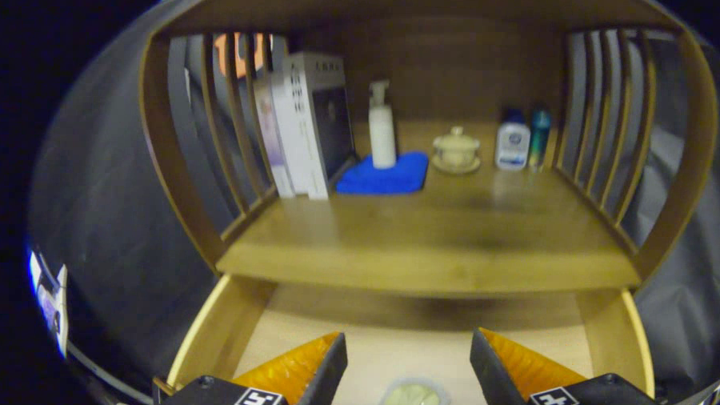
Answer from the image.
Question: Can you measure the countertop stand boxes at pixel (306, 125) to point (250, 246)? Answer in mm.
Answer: 208

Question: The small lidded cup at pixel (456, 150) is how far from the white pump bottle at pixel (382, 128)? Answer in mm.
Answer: 139

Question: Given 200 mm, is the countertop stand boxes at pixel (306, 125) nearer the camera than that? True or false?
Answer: false

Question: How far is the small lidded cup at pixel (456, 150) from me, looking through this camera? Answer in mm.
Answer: 400

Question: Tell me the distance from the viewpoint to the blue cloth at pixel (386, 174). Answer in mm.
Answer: 416

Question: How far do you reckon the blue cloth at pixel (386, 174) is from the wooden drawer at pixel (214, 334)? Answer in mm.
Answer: 375

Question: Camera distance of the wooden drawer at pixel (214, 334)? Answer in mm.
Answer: 248

